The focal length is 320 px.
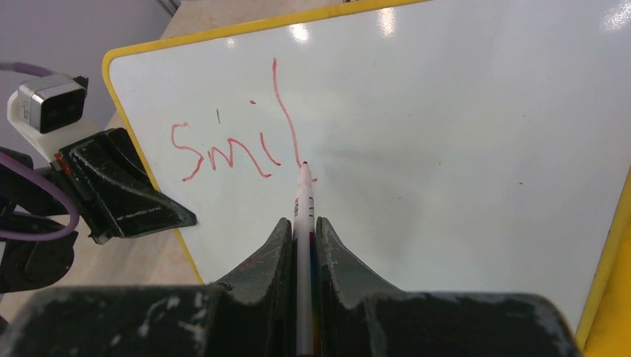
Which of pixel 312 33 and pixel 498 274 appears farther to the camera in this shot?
pixel 498 274

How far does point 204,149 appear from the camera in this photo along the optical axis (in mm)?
259

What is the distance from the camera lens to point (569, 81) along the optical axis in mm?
151

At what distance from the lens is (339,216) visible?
0.242m

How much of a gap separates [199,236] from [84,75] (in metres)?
0.533

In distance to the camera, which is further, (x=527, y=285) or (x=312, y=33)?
(x=527, y=285)

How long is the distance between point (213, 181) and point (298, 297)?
7.54 inches

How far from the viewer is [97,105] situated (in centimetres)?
65.7

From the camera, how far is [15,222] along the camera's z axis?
0.306 m

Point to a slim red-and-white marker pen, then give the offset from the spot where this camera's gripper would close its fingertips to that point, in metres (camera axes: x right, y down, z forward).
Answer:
(303, 195), offset (-0.002, -0.013, 0.016)

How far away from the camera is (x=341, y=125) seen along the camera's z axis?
0.668 feet

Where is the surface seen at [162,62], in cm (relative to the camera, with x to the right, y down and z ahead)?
(-11.1, -8.5, 23.1)

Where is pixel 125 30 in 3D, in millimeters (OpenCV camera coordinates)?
(-407, -322, 679)

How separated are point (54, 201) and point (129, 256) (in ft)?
0.579

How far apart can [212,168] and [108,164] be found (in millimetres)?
112

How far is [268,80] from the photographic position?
207 millimetres

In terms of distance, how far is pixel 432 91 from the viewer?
17.4 cm
